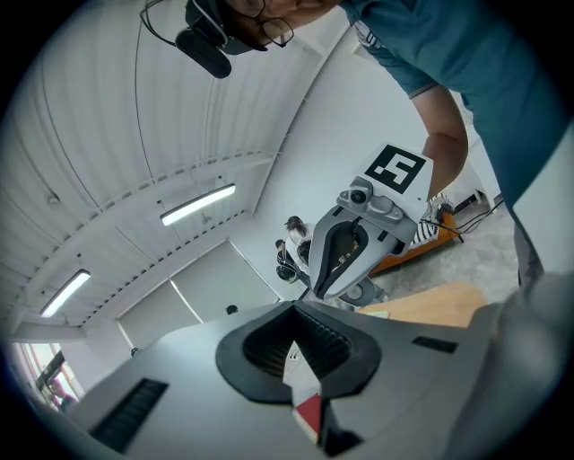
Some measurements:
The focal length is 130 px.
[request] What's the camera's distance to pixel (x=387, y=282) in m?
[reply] Around 1.45 m
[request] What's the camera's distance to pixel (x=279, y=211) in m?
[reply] Around 3.10 m
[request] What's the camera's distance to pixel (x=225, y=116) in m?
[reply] Around 1.20 m
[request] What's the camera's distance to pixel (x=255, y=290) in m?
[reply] Around 3.01 m
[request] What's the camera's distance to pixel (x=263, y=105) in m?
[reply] Around 1.40 m
